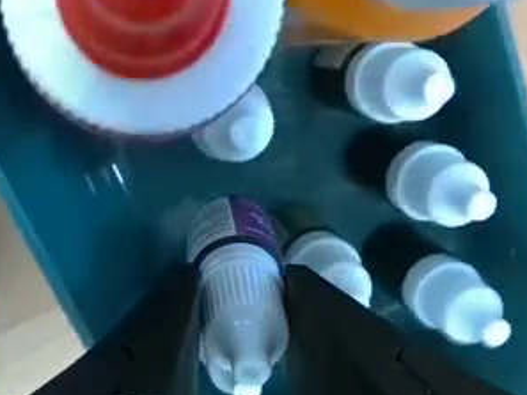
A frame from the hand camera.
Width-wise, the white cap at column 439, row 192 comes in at 17 millimeters.
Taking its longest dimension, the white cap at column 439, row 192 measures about 24 millimeters.
